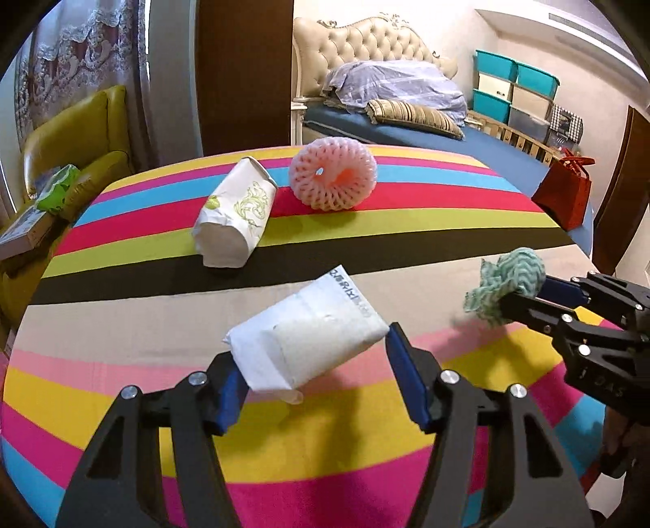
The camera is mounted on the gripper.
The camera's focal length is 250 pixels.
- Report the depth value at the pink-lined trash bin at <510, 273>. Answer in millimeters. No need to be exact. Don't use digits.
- Can't see any pink-lined trash bin.
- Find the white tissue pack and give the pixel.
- <313, 329>
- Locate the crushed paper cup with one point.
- <236, 215>
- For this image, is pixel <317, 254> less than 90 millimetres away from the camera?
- No.
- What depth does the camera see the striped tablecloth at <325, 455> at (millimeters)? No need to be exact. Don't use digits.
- Ninety-seven millimetres.
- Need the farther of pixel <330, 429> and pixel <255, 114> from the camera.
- Pixel <255, 114>.
